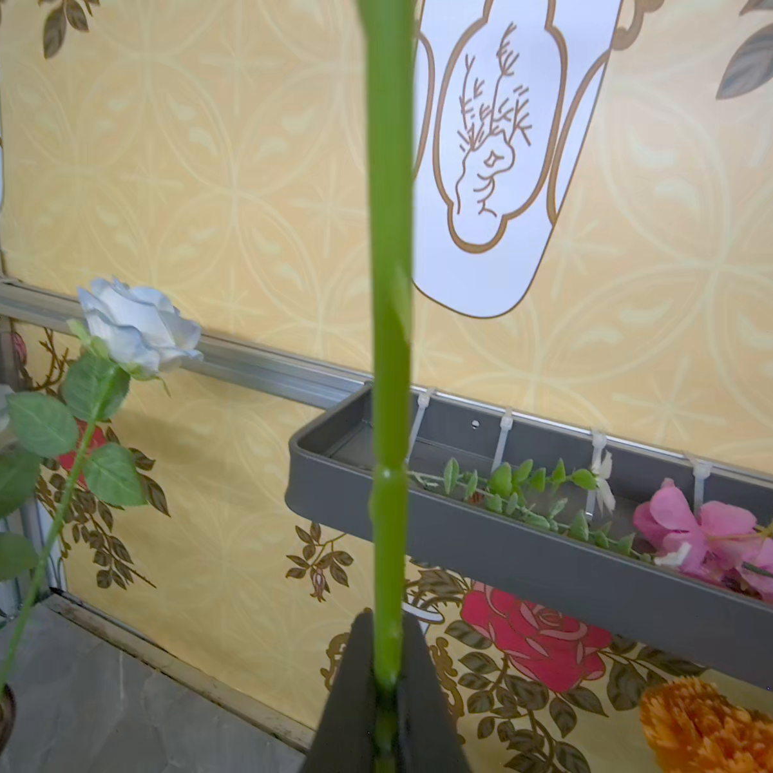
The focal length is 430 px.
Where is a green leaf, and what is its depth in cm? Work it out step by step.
Location: (44, 425)
Endpoints: (37, 392), (51, 457)
Apparent size = √((51 − 37)² + (457 − 392)²) = 66 px
Physical size ≈ 4.3 cm
Depth = focal length × physical size ÷ apparent size = 430 × 4.3 ÷ 66 = 28.0 cm
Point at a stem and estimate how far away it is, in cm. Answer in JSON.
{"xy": [100, 398], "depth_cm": 30.2}
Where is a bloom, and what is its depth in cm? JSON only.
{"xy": [551, 645], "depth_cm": 38.5}
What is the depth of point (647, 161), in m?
0.278
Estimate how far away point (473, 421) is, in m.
0.322
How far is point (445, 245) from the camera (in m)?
0.332
